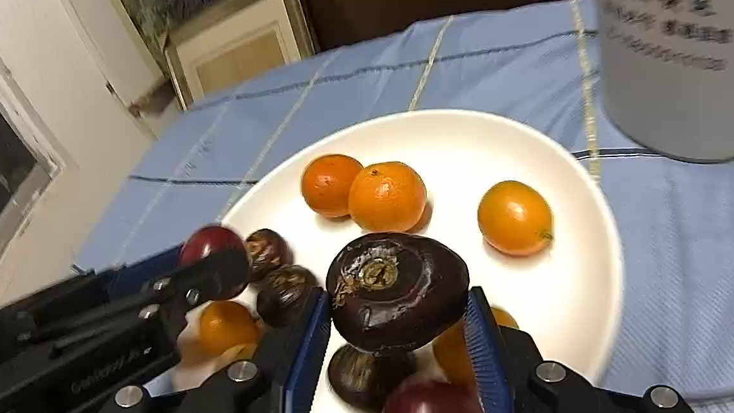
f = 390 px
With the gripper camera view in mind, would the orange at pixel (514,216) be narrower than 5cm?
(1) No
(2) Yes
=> (2)
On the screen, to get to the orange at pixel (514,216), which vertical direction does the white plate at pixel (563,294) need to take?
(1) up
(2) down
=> (1)
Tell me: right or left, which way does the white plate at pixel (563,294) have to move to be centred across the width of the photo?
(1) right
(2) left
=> (2)
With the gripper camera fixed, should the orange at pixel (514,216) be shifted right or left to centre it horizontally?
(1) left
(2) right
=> (1)
